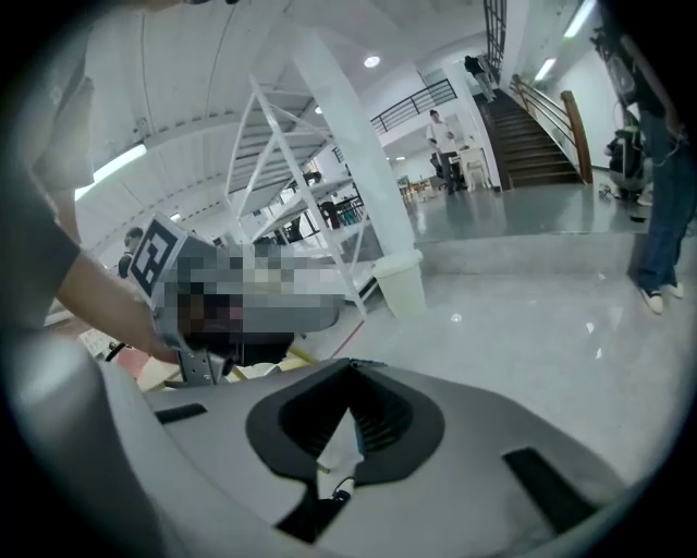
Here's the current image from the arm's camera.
Behind the spot at pixel (267, 155), at a greater camera distance, sits the spot at pixel (479, 156), by 110 centimetres.
The spot at pixel (487, 167) appears at a camera distance of 209 centimetres.
From where the picture was taken, the spot at pixel (254, 185) is about 141 centimetres away.
The range offset of the spot at pixel (247, 209) beyond the spot at pixel (355, 166) is 95 centimetres.
Judging by eye, the spot at pixel (260, 196) is 186 centimetres from the camera.
